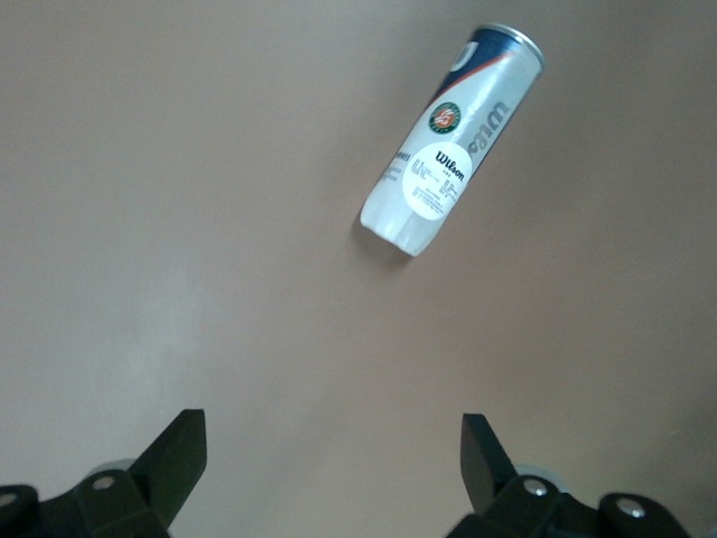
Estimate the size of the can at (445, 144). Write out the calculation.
Physical size ≈ 21.5 cm
Edge pixels: (385, 239), (519, 32)
Size in pixels = √((519 - 385)² + (239 - 32)²) = 247 px
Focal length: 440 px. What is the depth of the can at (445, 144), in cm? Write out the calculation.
Depth = focal length · physical size / size in pixels = 440 · 21.5 / 247 = 38.3 cm
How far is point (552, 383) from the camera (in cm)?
54.1
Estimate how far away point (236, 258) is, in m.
0.45
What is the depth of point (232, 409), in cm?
48.5
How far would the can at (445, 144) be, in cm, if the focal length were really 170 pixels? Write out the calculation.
Depth = focal length · physical size / size in pixels = 170 · 21.5 / 247 = 14.8 cm
